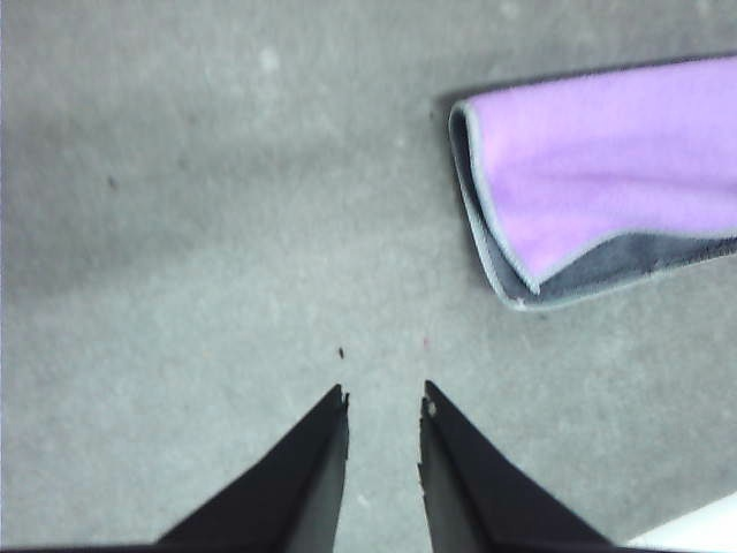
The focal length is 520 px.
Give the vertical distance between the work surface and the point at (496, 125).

0.8 inches

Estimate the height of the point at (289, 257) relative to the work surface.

0.0 inches

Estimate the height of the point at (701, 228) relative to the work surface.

0.6 inches

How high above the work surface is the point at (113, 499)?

0.0 inches

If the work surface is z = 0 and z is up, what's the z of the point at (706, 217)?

0.6 inches

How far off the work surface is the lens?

9.7 inches

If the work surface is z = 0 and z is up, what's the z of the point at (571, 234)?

0.7 inches

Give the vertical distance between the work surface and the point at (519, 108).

0.8 inches

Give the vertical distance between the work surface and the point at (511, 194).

0.6 inches

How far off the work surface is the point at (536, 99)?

0.7 inches

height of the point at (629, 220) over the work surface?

0.8 inches

